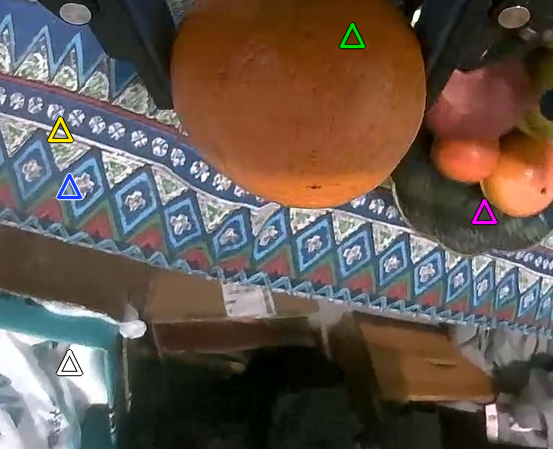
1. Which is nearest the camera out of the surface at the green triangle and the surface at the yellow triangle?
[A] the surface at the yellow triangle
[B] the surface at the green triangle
B
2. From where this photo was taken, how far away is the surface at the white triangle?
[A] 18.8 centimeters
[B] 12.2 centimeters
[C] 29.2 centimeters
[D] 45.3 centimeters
D
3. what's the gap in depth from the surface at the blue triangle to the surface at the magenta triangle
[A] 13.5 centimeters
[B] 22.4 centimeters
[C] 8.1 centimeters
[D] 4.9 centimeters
D
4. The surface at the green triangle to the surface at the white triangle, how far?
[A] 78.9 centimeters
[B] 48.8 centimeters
B
